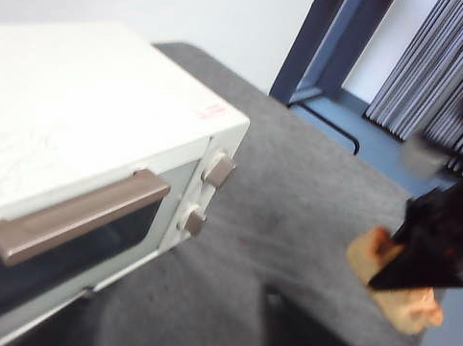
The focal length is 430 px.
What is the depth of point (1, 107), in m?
0.30
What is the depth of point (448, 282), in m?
0.37
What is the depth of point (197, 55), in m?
1.06
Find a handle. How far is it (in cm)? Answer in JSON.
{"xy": [25, 237], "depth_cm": 24.7}
